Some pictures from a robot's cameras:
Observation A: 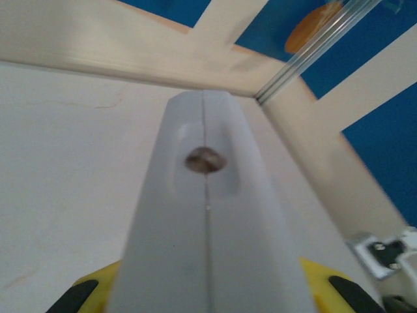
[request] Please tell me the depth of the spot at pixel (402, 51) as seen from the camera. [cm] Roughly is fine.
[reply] Approx. 59 centimetres
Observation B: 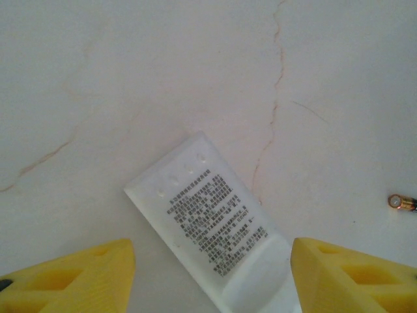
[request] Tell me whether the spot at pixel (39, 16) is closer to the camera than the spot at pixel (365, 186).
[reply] Yes
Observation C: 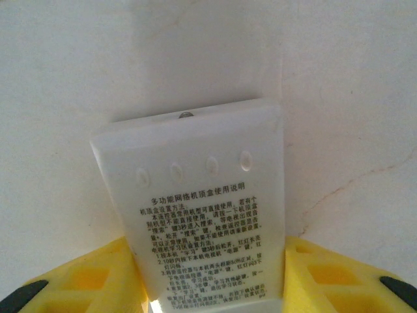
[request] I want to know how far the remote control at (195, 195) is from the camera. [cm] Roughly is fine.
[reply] Approx. 7 centimetres
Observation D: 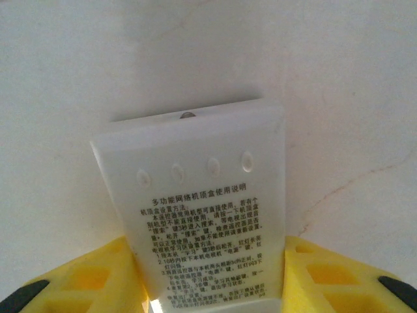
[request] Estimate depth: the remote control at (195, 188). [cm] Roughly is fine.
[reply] Approx. 7 centimetres
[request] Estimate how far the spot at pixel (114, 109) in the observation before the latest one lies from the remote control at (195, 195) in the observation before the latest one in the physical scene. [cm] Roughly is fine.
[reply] Approx. 3 centimetres
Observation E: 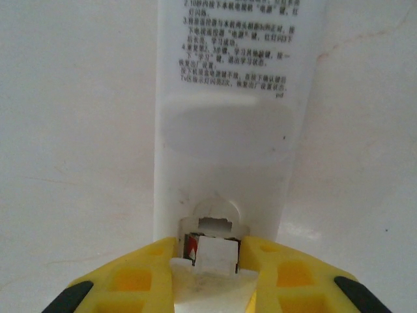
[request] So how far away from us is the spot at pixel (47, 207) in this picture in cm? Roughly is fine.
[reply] Approx. 12 centimetres
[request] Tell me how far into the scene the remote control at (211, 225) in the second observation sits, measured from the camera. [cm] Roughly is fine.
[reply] Approx. 12 centimetres
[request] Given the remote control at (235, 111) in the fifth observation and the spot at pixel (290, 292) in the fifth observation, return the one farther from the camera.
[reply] The remote control at (235, 111) in the fifth observation
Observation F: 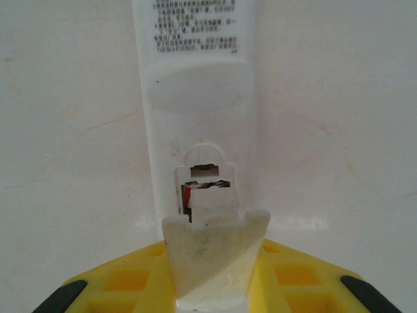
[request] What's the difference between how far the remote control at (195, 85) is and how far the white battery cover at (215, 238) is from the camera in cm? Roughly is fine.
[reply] Approx. 3 centimetres
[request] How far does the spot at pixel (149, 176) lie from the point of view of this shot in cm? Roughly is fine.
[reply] Approx. 13 centimetres
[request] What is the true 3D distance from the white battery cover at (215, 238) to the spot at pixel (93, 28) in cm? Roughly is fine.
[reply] Approx. 10 centimetres
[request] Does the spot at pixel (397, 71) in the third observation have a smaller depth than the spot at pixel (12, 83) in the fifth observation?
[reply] Yes
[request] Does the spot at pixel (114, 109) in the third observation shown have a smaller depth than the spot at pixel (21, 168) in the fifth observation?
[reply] Yes
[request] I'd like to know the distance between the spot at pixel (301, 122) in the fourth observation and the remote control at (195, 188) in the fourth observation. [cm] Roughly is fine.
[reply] Approx. 4 centimetres
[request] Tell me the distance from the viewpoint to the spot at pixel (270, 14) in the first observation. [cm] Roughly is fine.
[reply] Approx. 53 centimetres
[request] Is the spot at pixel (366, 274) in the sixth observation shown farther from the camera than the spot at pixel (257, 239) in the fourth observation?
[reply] Yes
